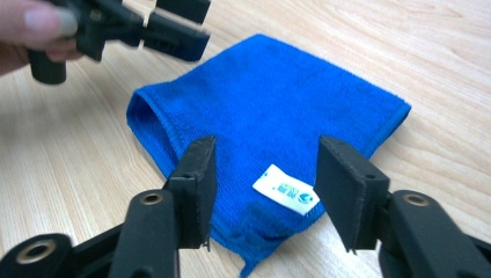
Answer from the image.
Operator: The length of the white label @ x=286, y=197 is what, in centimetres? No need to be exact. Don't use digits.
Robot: three centimetres
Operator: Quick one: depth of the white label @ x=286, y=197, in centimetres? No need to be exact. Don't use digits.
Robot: fourteen centimetres
